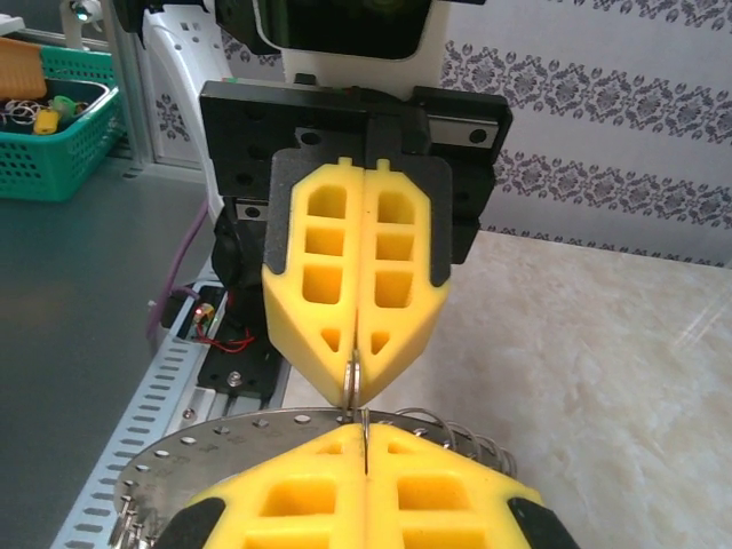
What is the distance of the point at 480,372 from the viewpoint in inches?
18.65

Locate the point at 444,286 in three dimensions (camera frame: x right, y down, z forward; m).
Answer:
(0.021, 0.002, 0.121)

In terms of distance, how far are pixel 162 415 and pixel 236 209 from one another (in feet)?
0.929

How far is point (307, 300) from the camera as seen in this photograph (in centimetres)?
12.4

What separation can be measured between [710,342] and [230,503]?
0.679 m

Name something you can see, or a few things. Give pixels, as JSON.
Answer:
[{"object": "keyring", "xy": [459, 437]}]

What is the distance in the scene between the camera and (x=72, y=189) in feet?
1.939

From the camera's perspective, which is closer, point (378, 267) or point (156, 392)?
point (378, 267)

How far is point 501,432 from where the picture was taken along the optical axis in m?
0.421

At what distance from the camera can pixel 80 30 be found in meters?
0.948

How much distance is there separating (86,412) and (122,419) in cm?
3.2

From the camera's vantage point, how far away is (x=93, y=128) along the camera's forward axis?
0.598 meters

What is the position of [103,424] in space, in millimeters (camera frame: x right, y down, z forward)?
(-219, 121, 371)

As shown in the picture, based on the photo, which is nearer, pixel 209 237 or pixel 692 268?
pixel 209 237

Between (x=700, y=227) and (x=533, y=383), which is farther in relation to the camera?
(x=700, y=227)

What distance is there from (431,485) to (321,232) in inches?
2.82

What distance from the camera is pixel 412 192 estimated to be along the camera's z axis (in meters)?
0.128

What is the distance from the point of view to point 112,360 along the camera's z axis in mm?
418
